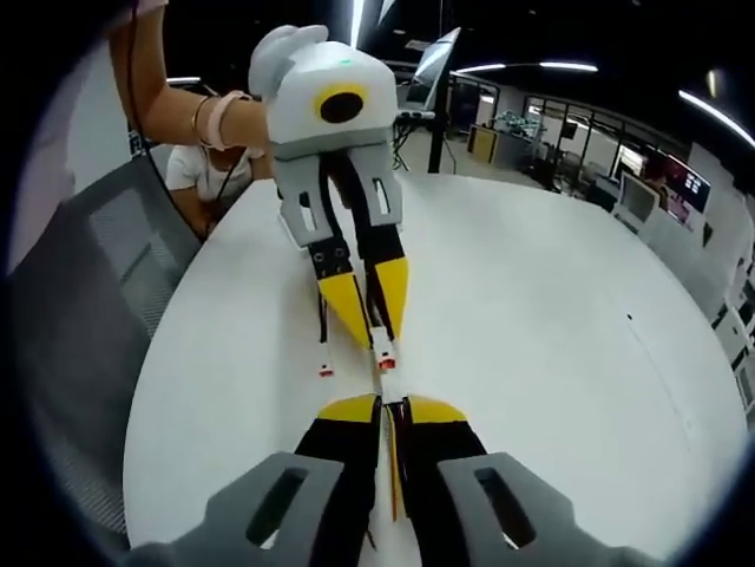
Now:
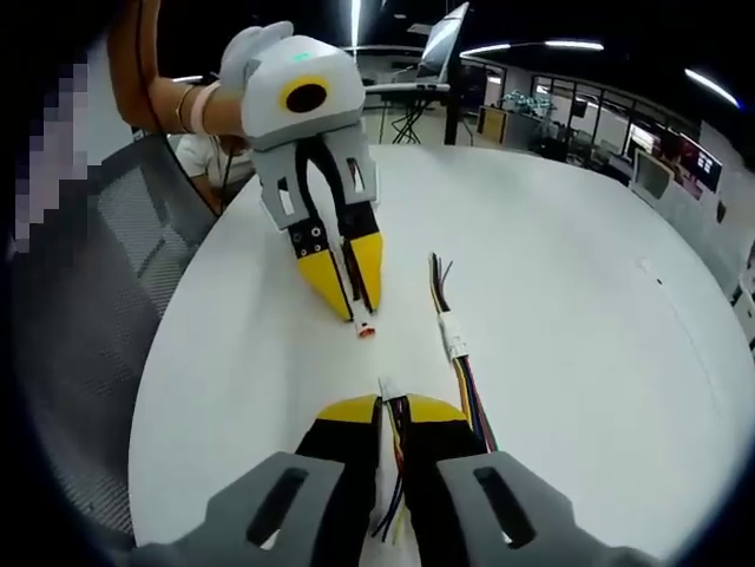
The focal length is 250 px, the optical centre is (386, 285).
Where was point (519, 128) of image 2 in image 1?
[509, 148]
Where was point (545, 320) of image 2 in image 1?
[495, 366]
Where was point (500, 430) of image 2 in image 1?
hidden
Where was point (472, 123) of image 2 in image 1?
[463, 142]
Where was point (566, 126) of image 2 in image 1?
[556, 148]
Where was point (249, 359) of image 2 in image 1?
[227, 389]
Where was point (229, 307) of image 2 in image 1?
[210, 339]
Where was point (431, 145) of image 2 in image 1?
[417, 173]
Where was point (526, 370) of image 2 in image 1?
[469, 413]
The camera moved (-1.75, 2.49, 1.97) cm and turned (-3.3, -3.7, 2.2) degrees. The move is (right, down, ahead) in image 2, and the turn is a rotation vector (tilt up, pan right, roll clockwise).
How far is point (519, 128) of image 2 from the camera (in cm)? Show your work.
Match in image 1: (509, 148)
Lens distortion: too large to triangulate
Estimated depth ≈ 342.3 cm
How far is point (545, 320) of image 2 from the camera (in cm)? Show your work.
Match in image 1: (495, 366)
Lens distortion: too large to triangulate
Estimated depth ≈ 16.0 cm
